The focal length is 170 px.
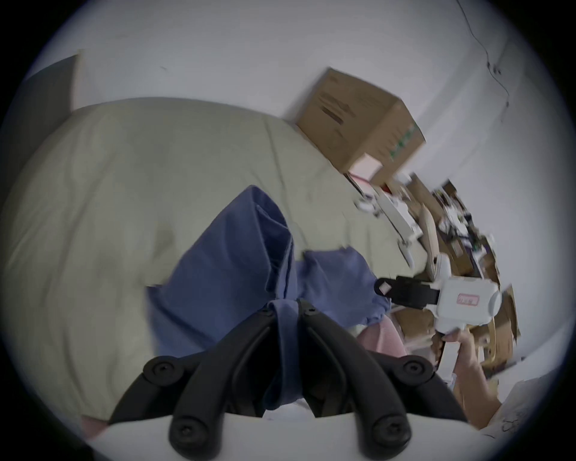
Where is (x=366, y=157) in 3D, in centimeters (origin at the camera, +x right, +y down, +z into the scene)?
(40.0, -37.8, 76.7)

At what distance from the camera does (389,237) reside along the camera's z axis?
0.634 meters

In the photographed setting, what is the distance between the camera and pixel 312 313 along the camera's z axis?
8.7 centimetres

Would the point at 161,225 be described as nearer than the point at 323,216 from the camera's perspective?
Yes

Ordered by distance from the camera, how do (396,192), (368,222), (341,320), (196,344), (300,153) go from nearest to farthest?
(196,344)
(341,320)
(368,222)
(300,153)
(396,192)

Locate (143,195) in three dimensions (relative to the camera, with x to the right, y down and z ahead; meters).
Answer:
(-0.286, -0.070, 0.253)

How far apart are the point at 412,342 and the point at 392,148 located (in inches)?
52.37

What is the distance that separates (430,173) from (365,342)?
2.545 meters

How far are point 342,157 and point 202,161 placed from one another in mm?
669

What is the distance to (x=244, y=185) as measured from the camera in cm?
40.0

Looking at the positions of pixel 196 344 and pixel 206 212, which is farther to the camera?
pixel 206 212

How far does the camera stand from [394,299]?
9.58 inches

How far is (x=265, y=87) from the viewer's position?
30.65 inches

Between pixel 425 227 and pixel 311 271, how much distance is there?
0.947m

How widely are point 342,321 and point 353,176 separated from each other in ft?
2.530

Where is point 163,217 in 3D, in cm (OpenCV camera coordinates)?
(-22.6, -2.6, 25.4)

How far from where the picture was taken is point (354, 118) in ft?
2.286

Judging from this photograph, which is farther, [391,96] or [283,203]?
[391,96]

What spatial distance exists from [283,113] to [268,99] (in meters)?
0.158

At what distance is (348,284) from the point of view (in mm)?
348

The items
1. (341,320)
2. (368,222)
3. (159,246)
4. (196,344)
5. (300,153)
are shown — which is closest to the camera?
(196,344)

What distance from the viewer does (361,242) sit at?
495 mm

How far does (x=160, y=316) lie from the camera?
0.160 metres
